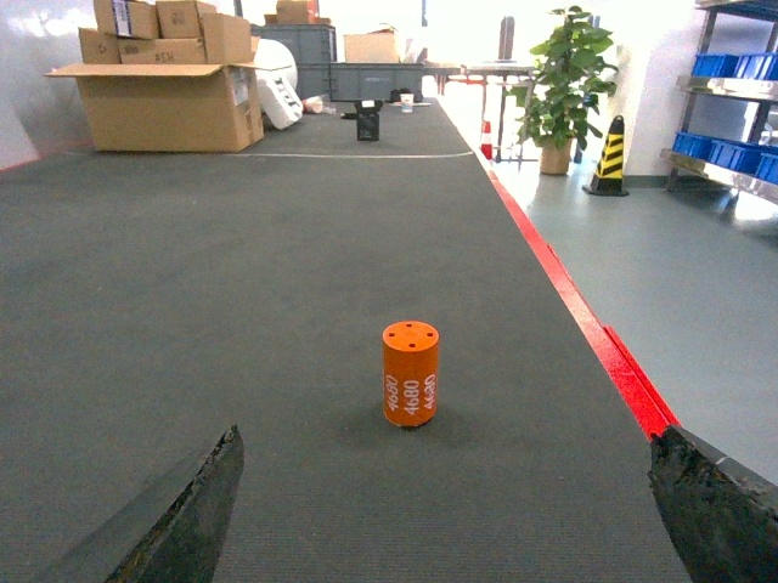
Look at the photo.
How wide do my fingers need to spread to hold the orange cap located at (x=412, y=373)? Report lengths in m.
0.044 meters.
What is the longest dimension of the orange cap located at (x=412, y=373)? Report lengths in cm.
8.9 centimeters.
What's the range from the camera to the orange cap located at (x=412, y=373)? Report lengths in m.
0.380 meters.
